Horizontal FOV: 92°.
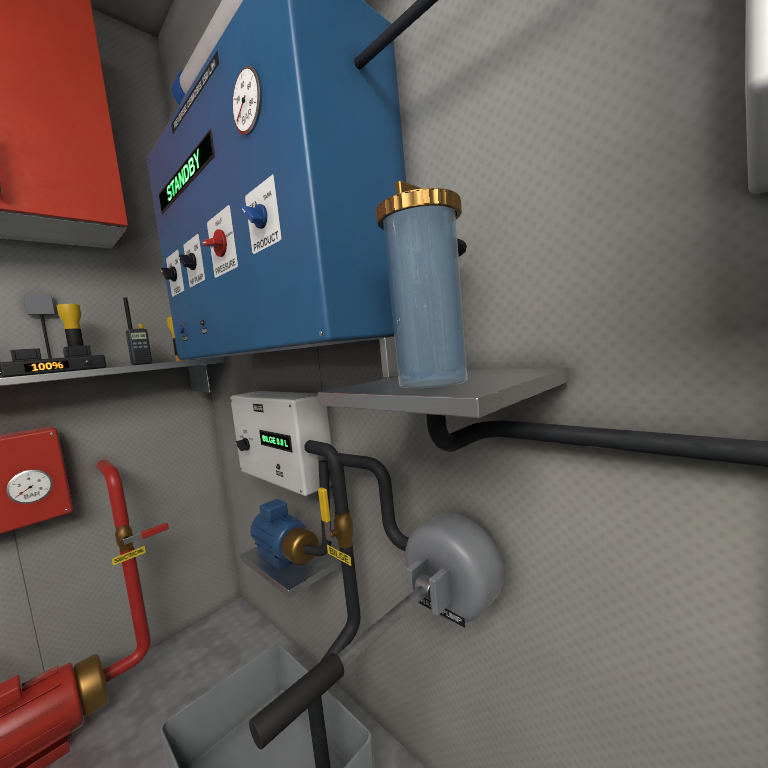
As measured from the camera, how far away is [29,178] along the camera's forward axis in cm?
92.5

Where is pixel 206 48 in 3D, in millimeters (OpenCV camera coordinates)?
(-431, -816, 900)

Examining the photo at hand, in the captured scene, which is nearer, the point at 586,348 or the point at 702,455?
the point at 702,455

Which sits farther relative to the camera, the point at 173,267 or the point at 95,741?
the point at 95,741

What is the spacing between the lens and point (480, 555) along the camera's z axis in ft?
1.997

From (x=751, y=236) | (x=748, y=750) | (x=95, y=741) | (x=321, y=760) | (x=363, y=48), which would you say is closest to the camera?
(x=751, y=236)

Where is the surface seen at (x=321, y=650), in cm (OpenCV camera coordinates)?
(-19.6, 83.4, 115.8)

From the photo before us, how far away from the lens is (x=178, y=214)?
878 millimetres

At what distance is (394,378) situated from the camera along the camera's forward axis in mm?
620

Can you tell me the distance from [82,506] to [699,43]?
1720 millimetres

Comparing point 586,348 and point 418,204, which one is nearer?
point 418,204

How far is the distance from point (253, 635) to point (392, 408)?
1.375m

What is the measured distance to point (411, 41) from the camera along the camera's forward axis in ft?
2.048

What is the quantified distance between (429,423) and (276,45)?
1.900 ft

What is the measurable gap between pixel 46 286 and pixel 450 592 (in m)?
1.421

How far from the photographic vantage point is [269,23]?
533 millimetres

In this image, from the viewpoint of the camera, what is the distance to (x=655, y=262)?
1.443 ft

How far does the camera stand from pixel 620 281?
46.7cm

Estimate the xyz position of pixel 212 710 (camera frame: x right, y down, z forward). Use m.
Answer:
(-0.449, 0.855, 0.969)

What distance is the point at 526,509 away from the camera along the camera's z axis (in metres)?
0.602

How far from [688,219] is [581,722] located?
0.745 m

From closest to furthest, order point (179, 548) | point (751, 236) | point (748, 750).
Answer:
point (751, 236)
point (748, 750)
point (179, 548)

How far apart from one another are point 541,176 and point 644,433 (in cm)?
36.6
